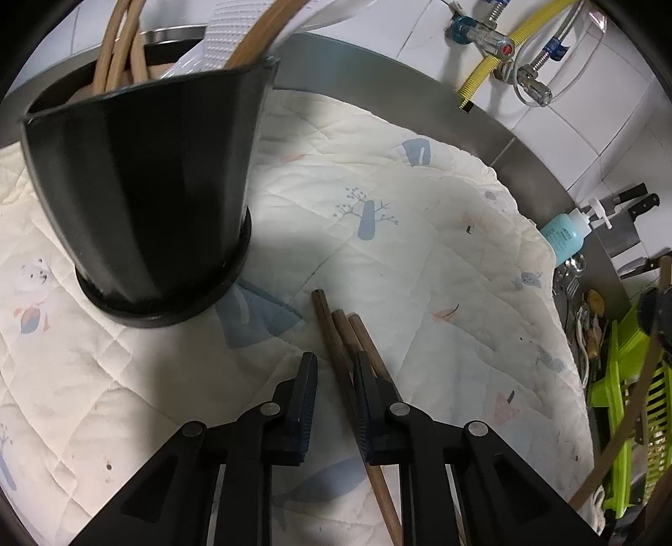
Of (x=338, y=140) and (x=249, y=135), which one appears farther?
(x=338, y=140)

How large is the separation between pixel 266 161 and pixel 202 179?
14.6 cm

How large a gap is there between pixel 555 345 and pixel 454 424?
21.1 cm

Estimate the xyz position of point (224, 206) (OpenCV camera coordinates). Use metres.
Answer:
(-0.042, -0.032, 0.087)

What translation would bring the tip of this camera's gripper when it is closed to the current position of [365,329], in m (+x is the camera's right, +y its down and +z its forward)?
(0.016, -0.013, 0.013)

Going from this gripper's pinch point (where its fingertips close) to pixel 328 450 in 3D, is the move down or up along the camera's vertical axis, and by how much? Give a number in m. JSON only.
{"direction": "down", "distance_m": 0.042}

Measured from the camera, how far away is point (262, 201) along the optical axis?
17.0 cm

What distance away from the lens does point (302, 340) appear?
133 mm

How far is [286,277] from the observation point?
147 millimetres

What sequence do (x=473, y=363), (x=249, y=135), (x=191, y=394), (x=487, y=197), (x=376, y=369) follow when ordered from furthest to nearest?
(x=487, y=197), (x=473, y=363), (x=376, y=369), (x=191, y=394), (x=249, y=135)

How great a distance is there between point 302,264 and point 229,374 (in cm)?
7.8

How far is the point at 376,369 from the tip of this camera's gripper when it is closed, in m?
0.023

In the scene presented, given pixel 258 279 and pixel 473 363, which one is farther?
pixel 473 363

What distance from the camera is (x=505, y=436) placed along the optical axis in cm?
14.2

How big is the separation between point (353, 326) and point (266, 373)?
0.178 ft

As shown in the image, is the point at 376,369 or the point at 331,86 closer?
the point at 376,369

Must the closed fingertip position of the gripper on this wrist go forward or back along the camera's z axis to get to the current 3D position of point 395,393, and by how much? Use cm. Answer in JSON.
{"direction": "back", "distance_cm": 4.1}

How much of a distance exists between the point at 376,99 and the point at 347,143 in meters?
0.069

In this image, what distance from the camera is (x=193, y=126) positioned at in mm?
47

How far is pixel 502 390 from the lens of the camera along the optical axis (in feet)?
0.535

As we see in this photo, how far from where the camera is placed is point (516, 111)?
0.993ft

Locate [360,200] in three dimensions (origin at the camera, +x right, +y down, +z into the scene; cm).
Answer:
(1.9, -7.6, 20.6)

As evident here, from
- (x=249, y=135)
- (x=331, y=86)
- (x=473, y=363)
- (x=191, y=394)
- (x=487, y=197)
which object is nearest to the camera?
(x=249, y=135)

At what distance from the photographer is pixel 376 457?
6.5 cm

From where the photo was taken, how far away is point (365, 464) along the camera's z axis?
10.9cm

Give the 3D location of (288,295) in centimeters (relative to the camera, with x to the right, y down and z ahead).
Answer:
(-2.7, 0.2, 14.3)

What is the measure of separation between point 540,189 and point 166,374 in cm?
55.1
